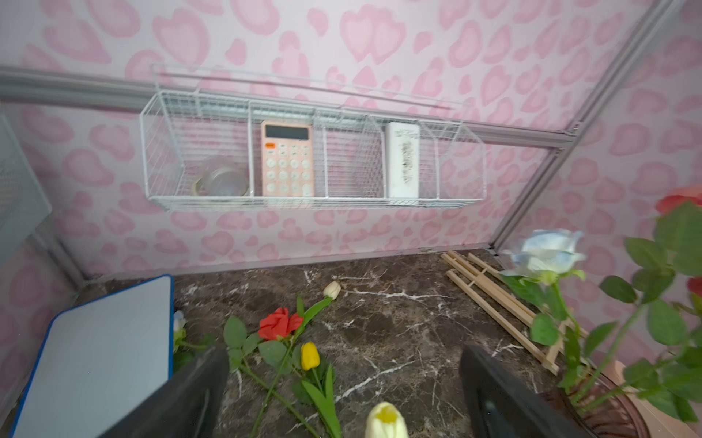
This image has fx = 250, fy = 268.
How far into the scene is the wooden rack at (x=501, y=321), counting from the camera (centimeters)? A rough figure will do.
~62 cm

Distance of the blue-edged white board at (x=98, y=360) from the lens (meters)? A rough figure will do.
~0.43 m

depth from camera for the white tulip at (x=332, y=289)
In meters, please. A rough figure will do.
~0.60 m

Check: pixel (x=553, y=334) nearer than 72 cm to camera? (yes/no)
yes

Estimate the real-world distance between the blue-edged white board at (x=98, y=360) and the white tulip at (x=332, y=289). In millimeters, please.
~442 mm

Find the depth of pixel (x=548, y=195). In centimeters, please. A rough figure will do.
~74 cm

